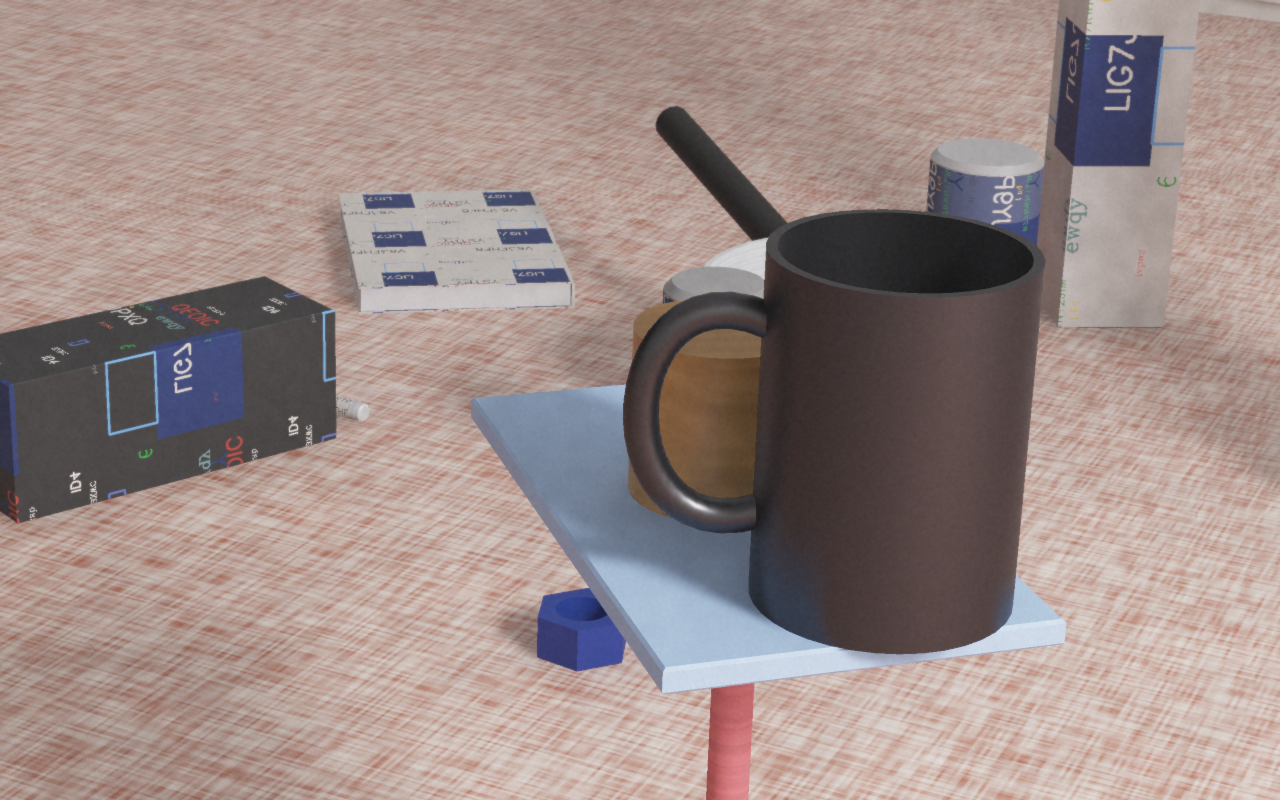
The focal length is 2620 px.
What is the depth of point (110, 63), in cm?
212.5
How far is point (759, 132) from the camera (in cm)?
199.5
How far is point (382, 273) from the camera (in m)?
1.609
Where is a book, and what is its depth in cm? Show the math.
Pixel: (452, 252)
Edge pixels: (346, 253), (558, 247)
Apparent size = √((558 - 346)² + (253 - 247)²) = 212 px
Real size ≈ 13.4 cm
Distance = focal length · real size / apparent size = 2620 · 13.4 / 212 = 165.6 cm
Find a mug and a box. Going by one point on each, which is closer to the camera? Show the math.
Mug: pixel (871, 426), depth ≈ 67.4 cm
Box: pixel (161, 393), depth ≈ 132.2 cm
Depths: 67.4 < 132.2
Closer: mug
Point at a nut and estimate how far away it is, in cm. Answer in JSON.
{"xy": [577, 632], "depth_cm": 115.7}
